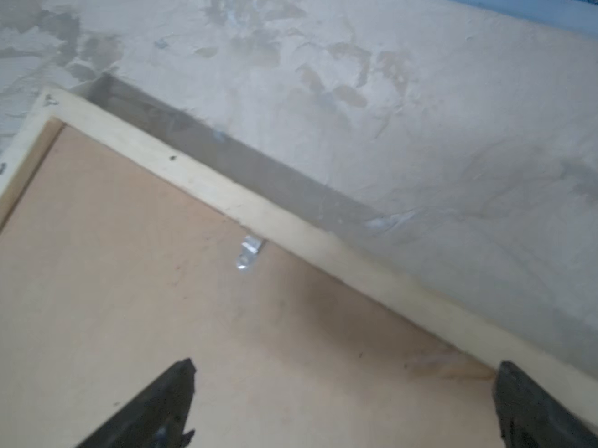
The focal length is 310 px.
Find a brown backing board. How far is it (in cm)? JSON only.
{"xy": [109, 289], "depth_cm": 15.8}
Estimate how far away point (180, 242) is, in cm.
15.9
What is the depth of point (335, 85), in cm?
16.6
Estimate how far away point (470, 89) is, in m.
0.157
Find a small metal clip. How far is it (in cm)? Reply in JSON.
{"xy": [252, 244], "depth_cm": 15.4}
